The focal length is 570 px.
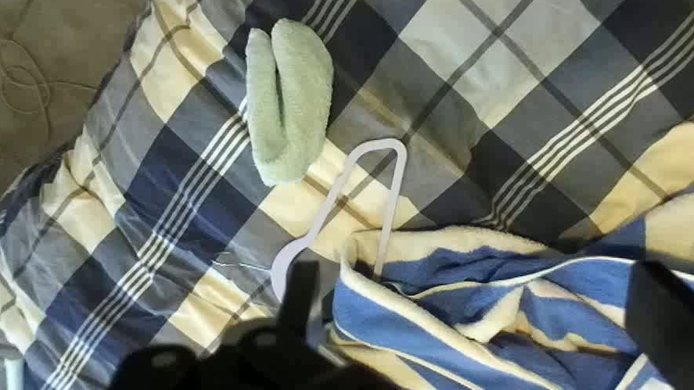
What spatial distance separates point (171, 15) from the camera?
725 millimetres

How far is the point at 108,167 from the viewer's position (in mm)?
801

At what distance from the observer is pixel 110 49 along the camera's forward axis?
1.520 meters

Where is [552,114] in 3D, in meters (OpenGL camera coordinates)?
(0.232, 0.091, -0.642)

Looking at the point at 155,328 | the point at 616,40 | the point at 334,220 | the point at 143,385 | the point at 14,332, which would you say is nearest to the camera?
the point at 143,385

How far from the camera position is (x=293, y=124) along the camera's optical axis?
2.034ft

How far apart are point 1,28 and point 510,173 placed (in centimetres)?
146.2

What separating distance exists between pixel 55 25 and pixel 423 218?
1255 millimetres

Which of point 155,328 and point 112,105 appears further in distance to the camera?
point 155,328

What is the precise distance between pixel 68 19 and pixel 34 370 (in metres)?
0.925

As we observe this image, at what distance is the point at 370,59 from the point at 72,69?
1.196m

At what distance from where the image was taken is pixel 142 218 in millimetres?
802

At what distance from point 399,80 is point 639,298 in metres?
0.532

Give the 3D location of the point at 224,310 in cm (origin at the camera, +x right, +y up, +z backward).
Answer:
(-18.2, -17.4, -86.0)

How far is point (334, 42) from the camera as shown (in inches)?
25.73

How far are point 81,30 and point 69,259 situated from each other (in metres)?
0.863

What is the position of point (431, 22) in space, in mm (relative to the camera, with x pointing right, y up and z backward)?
(92, 186, -622)

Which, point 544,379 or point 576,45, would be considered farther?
point 544,379

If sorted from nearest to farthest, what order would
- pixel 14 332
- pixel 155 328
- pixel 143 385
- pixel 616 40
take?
pixel 143 385 → pixel 616 40 → pixel 155 328 → pixel 14 332

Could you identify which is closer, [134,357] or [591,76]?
[134,357]

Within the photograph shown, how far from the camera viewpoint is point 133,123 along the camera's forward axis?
760 millimetres

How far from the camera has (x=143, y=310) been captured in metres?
0.872

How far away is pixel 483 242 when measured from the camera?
2.293ft
